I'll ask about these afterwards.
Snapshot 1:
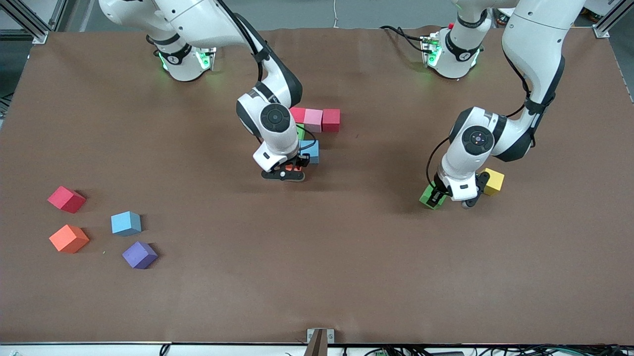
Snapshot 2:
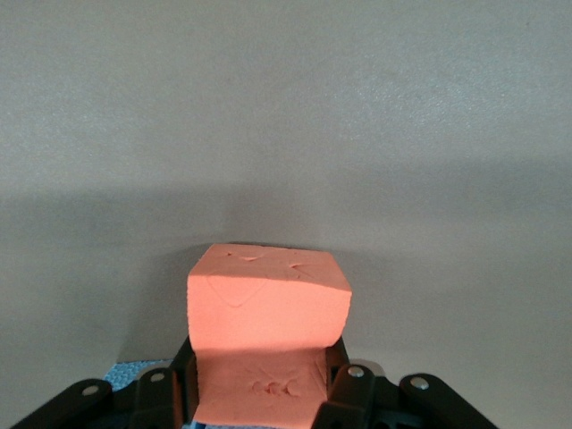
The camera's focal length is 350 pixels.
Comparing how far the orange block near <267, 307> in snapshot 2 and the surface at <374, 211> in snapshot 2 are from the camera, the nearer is the orange block near <267, 307> in snapshot 2.
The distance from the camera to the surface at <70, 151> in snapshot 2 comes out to 7.2 in.
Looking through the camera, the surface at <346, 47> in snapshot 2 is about 6.9 in away.
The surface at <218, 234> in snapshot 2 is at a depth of 7.5 in.
